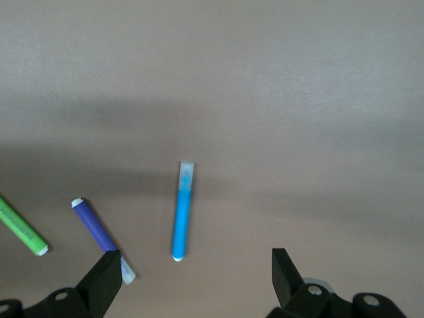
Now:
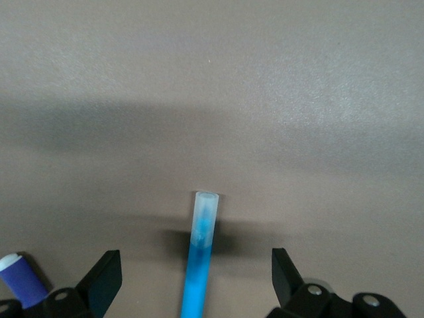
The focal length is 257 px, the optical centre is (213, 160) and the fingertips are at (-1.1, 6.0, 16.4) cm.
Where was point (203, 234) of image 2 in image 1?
[185, 185]
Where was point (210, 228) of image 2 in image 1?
[189, 182]
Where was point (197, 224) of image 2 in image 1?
[182, 180]
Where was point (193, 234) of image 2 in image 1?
[180, 186]
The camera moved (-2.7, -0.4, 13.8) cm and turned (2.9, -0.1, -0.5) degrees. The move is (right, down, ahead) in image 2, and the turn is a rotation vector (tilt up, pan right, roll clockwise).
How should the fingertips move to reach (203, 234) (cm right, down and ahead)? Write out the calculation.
In image 1: (185, 185)
Lens distortion: small
With the camera's turn undone = (185, 185) rotated by (-2.9, 0.1, 0.5) degrees = (185, 198)
Disparity in y = 198 − 234 = -36 px
Pixels from centre = 198 − 160 = 38 px
Depth = (focal length × move down − pixels from centre × move ahead) / disparity = (257 × (-0.4) − 38 × 13.8) / (-36) = (-102.8 − 524.4) / (-36) = -627.2 / (-36) = 17.4 cm
Right of the camera = (x − centre x) × depth / focal length = (203 − 213) × 17.4 / 257 = -0.7 cm
Down from the camera = (y − centre y) × depth / focal length = (234 − 160) × 17.4 / 257 = 5.0 cm
Offset = (right, down, depth) − fingertips = (-0.7, 5.0, 17.4) − (-1.1, 6.0, 16.4) = (0.4, -1.0, 1.0) cm
Between the fingers? maybe
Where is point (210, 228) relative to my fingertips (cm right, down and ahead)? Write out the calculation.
In image 1: (189, 182)
Lens distortion: small
With the camera's turn undone = (189, 182) rotated by (-2.9, 0.1, 0.5) degrees = (189, 195)
Disparity in y = 195 − 228 = -33 px
Pixels from centre = 195 − 160 = 35 px
Depth = (focal length × move down − pixels from centre × move ahead) / disparity = (257 × (-0.4) − 35 × 13.8) / (-33) = (-102.8 − 483) / (-33) = -585.8 / (-33) = 17.8 cm
Right of the camera = (x − centre x) × depth / focal length = (210 − 213) × 17.8 / 257 = -0.2 cm
Down from the camera = (y − centre y) × depth / focal length = (228 − 160) × 17.8 / 257 = 4.7 cm
Offset = (right, down, depth) − fingertips = (-0.2, 4.7, 17.8) − (-1.1, 6.0, 16.4) = (0.9, -1.3, 1.4) cm
Between the fingers? no
